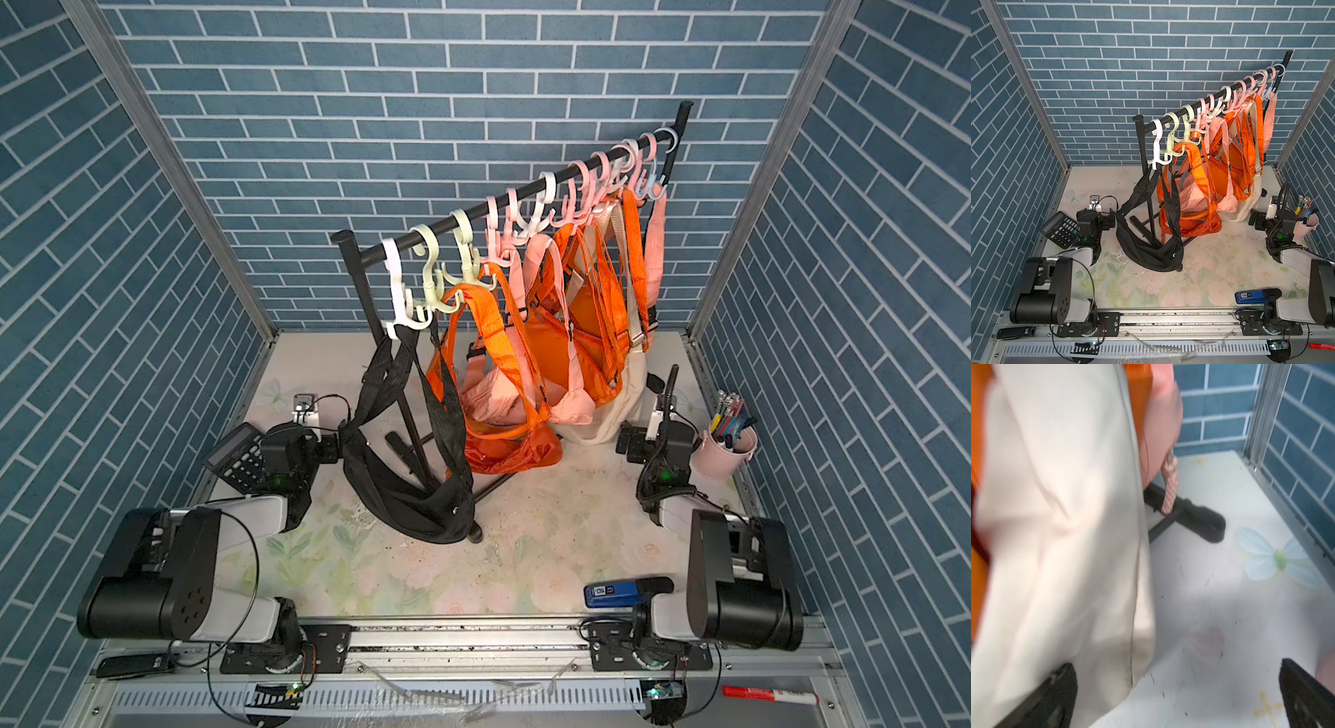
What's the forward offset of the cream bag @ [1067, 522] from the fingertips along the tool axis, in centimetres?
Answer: Looking down the gripper's axis, the fingertips are behind the cream bag @ [1067, 522] by 1.2 centimeters.
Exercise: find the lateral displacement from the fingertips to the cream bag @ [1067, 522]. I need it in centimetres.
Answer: Measured sideways from the fingers, the position of the cream bag @ [1067, 522] is 4.1 centimeters left.
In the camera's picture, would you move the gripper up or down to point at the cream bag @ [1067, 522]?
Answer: For the fingers to point right at the cream bag @ [1067, 522], the wrist-cam view says move up.
